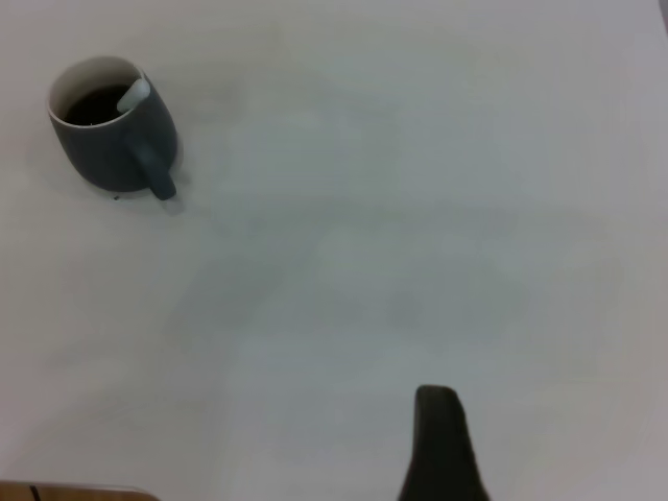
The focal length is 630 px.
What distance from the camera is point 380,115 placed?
636mm

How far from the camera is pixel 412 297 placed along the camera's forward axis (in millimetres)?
536

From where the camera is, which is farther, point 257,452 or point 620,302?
point 620,302

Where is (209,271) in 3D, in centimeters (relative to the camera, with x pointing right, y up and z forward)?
(-10.3, -1.4, 55.2)

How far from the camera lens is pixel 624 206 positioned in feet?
1.901

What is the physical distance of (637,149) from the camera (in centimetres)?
61.0

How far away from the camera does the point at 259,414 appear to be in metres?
0.490

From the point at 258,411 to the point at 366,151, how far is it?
26.8cm

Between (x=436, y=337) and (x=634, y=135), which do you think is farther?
(x=634, y=135)

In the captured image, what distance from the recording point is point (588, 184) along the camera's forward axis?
1.940 feet

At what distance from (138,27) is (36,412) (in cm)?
42.4

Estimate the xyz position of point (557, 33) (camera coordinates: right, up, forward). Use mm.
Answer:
(246, 239, 688)

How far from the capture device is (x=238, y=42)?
0.687 metres

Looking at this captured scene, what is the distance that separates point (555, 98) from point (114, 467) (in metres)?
0.527

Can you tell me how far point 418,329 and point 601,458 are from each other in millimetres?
164

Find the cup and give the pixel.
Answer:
[110,141]

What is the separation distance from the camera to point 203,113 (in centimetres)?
63.8
